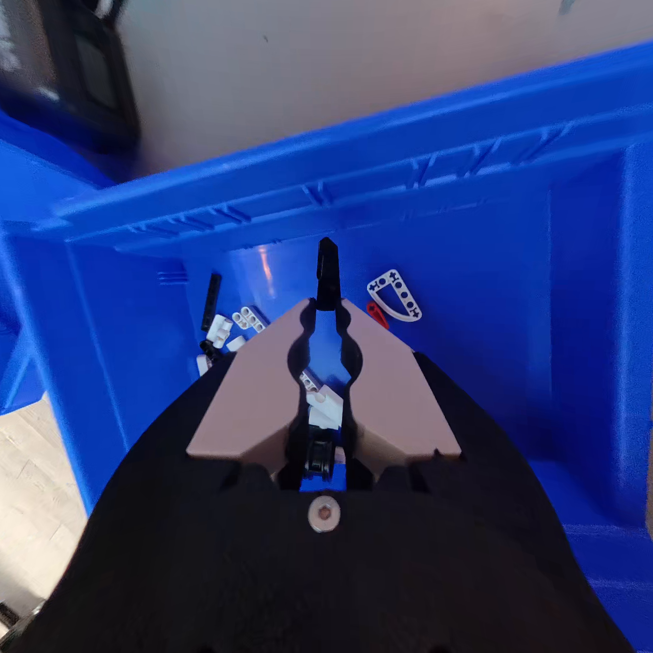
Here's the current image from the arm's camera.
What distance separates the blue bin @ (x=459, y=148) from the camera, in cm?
approx. 10.6 centimetres
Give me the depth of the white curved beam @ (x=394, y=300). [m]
approx. 0.196 metres
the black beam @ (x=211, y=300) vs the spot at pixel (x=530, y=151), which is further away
the black beam @ (x=211, y=300)
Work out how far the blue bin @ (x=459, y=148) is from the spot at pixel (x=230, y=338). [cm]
approx. 19.4 centimetres
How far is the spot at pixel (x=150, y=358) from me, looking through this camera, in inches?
approx. 7.4 inches
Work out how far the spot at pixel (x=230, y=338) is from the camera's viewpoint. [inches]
approx. 8.9 inches
